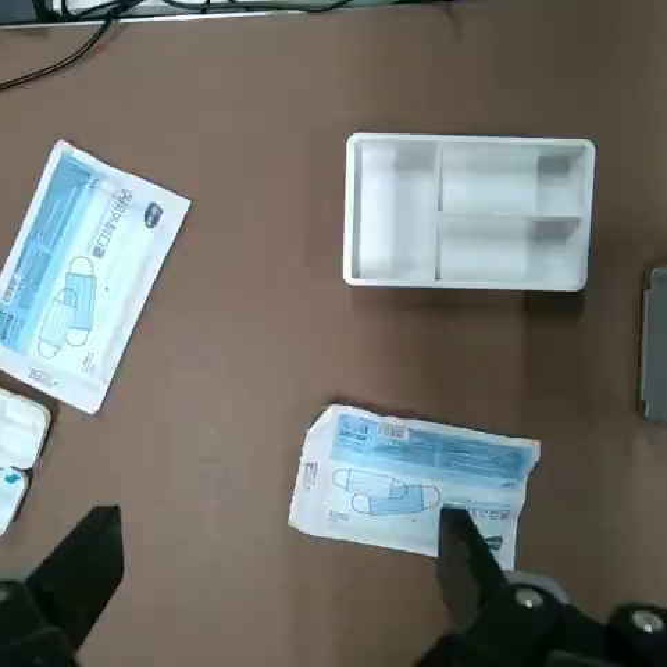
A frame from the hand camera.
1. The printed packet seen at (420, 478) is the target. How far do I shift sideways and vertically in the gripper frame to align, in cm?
11.4 cm to the right / 14.3 cm down.
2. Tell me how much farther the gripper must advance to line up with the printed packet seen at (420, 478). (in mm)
391 mm.
